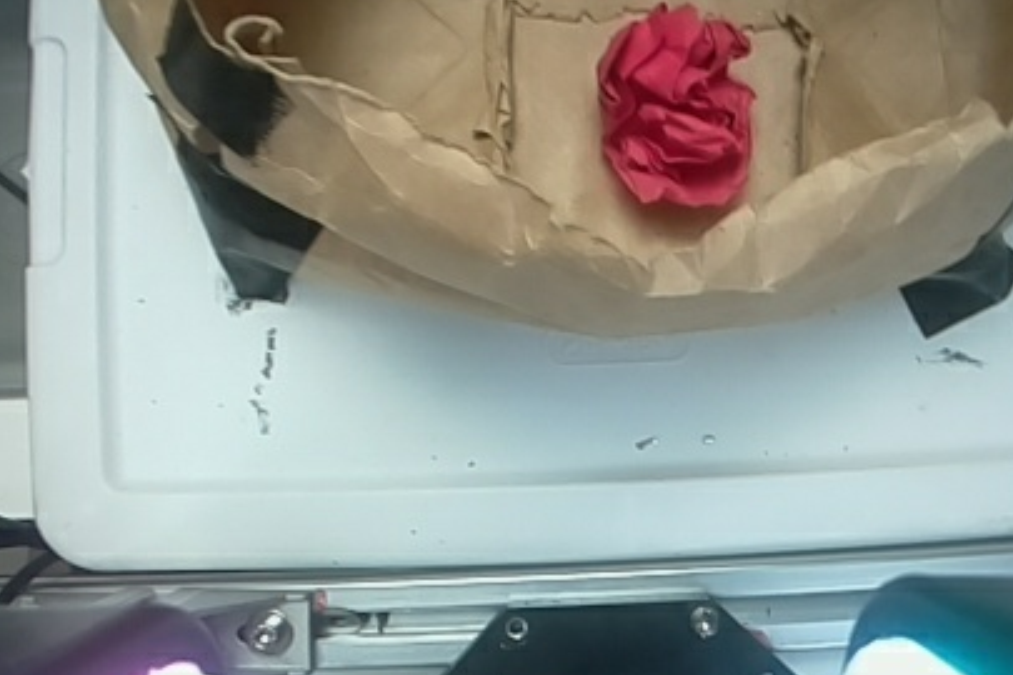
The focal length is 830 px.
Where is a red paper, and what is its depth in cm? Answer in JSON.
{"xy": [674, 106], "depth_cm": 24.7}
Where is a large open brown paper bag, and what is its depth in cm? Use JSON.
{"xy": [398, 191], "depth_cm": 16.9}
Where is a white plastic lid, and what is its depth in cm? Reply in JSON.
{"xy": [621, 428], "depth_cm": 28.4}
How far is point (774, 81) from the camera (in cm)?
28.6
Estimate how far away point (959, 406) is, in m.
0.283
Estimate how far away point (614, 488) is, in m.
0.282
